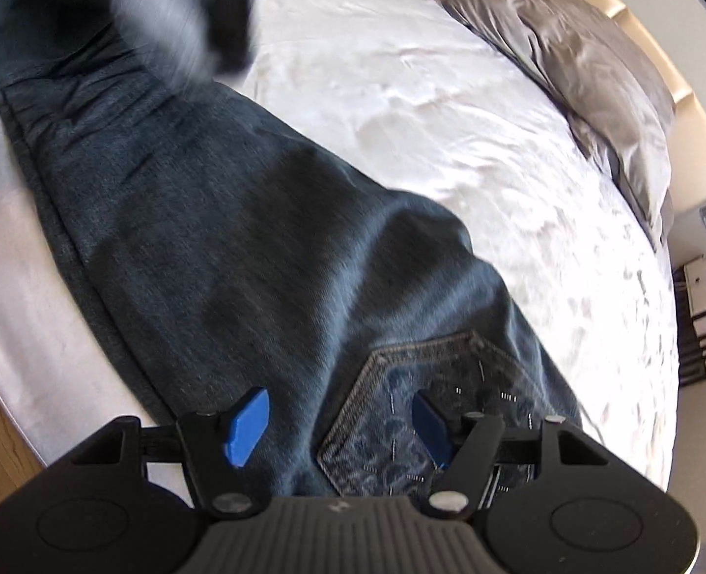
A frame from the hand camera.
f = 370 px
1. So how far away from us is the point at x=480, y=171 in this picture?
0.429 m
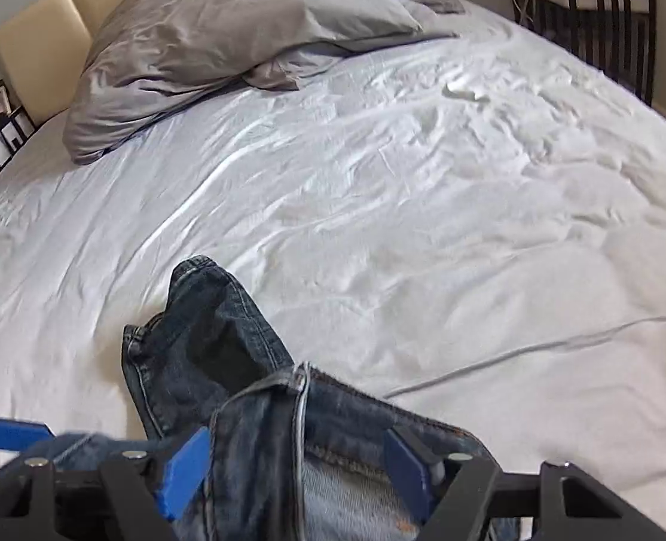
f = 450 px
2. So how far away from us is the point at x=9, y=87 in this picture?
1.498 m
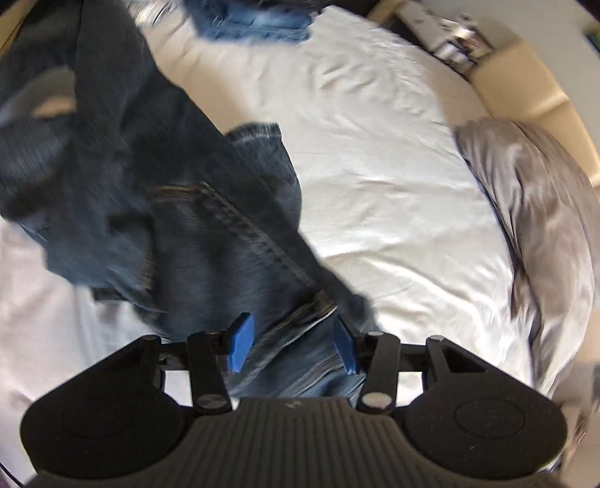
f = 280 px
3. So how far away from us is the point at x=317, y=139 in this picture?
0.417 m
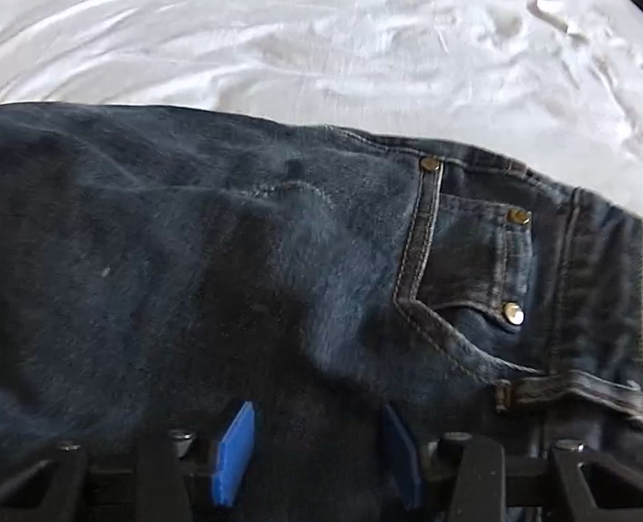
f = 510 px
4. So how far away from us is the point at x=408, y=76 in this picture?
0.353 m
